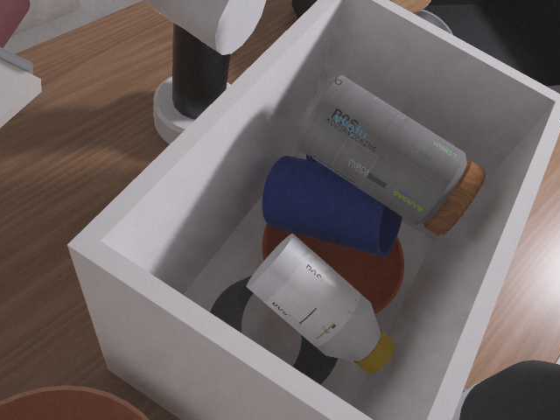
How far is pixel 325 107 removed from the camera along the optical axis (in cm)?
36.6

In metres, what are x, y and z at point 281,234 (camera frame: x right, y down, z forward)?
(0.001, 0.023, 0.522)

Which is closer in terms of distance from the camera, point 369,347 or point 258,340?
point 369,347

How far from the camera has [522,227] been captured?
32.1 centimetres

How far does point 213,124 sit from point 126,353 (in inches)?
6.65

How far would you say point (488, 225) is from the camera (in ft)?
1.19

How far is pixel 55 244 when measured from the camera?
49.6 cm

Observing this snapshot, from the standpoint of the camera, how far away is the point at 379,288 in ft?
1.67

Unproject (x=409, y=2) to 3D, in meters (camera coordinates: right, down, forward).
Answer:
(0.149, -0.240, 0.614)

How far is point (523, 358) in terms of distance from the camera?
0.52m

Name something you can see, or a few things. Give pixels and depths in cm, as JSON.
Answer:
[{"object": "bottle", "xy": [321, 305], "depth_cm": 35.2}, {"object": "mug", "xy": [326, 207], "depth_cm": 43.2}, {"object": "jar", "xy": [388, 155], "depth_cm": 36.1}]

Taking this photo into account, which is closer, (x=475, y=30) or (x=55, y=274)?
(x=55, y=274)

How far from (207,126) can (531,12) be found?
0.69 metres

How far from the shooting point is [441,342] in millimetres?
303

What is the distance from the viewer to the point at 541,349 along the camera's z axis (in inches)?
20.76

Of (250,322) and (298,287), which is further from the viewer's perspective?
(250,322)

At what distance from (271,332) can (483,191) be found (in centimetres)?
22.5

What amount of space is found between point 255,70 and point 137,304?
0.17 meters
